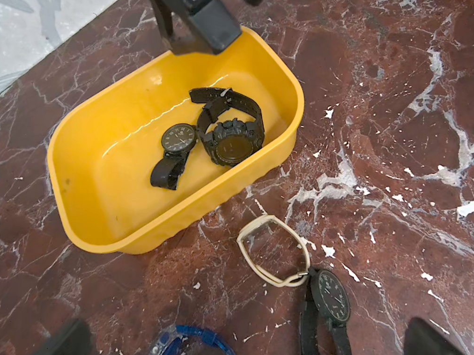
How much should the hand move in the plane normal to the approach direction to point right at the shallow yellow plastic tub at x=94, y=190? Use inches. 6.8 in left and 4.0 in down
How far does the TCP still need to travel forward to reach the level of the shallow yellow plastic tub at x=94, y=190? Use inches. 9.3 in
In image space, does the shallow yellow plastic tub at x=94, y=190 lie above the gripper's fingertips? yes
